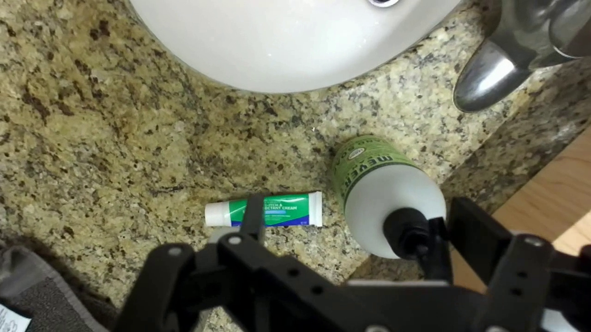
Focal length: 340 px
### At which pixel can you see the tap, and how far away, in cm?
(489, 76), 30.2 centimetres

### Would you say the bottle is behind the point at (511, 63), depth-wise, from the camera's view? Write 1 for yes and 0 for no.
0

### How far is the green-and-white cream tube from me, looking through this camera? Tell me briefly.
Estimated at 33.7 centimetres.

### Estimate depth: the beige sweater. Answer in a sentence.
I don't see any beige sweater in this image.

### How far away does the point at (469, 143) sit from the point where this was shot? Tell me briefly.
33.0 centimetres or so.

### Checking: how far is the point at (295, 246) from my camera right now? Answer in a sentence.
Its depth is about 36.4 centimetres.

